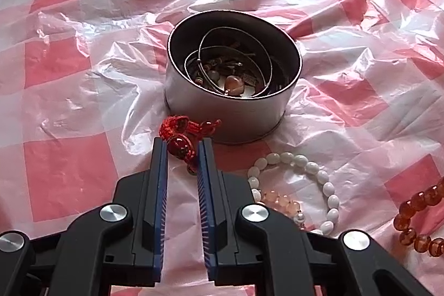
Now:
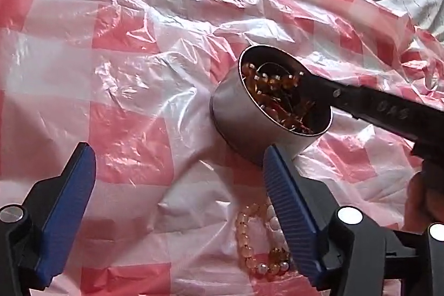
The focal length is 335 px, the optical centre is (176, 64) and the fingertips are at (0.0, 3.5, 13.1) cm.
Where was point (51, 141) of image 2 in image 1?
out of view
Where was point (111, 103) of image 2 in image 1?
[44, 137]
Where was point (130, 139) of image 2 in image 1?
[70, 167]
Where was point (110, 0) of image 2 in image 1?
[36, 35]
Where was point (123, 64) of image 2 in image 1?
[53, 93]
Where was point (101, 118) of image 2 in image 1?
[37, 156]
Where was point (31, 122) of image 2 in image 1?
out of view
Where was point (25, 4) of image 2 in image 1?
out of view
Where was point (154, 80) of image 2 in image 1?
[88, 97]
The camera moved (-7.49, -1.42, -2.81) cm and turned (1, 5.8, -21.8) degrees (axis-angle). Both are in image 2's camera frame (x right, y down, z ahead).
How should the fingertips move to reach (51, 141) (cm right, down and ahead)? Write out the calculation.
In image 1: out of view, so can't triangulate
Depth ≈ 18.6 cm
Right of the camera ≈ -7.5 cm
Down from the camera ≈ 4.6 cm
Offset = (right, down, depth) - fingertips = (-7.5, 4.6, 18.6) - (0.0, 3.5, 13.1) = (-7.5, 1.1, 5.5) cm
Would closing now pinch that exact spot? no
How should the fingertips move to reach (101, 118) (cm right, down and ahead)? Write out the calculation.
In image 1: (37, 156)
Lens distortion: too large to triangulate
Depth ≈ 21.2 cm
Right of the camera ≈ -4.9 cm
Down from the camera ≈ 3.5 cm
Offset = (right, down, depth) - fingertips = (-4.9, 3.5, 21.2) - (0.0, 3.5, 13.1) = (-4.9, 0.0, 8.1) cm
Would closing now pinch that exact spot? no
